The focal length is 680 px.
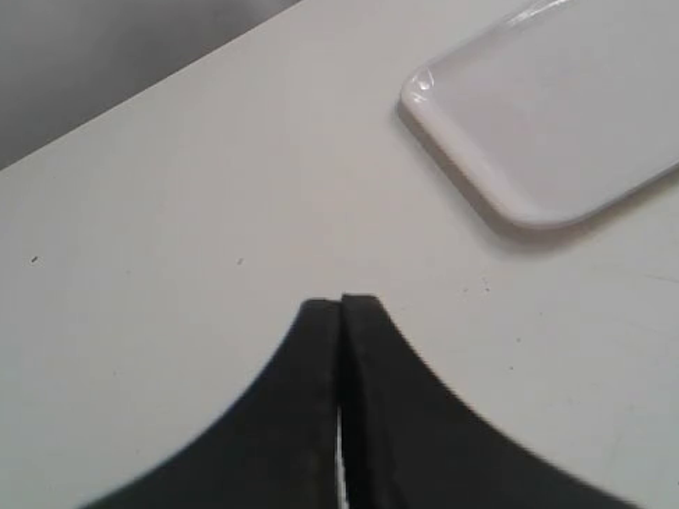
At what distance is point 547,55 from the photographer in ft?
1.323

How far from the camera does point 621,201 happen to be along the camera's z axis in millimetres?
314

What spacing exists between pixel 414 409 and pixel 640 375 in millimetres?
209

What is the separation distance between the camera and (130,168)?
0.525 meters

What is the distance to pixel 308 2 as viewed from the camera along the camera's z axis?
0.591 metres

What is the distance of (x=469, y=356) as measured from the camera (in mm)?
297

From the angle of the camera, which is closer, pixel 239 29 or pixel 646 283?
pixel 646 283

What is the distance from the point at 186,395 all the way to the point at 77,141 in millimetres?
326

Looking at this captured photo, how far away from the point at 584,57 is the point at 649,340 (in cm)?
19.0

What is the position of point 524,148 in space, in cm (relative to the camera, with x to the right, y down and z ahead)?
(9.8, -5.6, 36.1)

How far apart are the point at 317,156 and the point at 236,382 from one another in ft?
0.530

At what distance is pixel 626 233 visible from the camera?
0.992 ft

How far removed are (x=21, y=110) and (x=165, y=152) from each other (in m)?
0.213

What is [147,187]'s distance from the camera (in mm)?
498

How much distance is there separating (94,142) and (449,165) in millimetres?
337

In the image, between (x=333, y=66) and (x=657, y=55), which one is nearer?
(x=657, y=55)

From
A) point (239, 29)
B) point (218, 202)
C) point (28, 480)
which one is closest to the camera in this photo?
point (28, 480)

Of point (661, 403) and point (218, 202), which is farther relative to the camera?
point (218, 202)

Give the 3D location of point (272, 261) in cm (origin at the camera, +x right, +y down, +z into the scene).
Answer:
(-3.8, 0.4, 39.3)

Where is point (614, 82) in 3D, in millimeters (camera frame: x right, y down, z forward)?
(148, -92, 366)

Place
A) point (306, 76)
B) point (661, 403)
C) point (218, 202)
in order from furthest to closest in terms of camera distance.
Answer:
point (306, 76), point (218, 202), point (661, 403)

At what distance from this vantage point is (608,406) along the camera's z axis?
25.9 cm

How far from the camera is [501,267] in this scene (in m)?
0.319
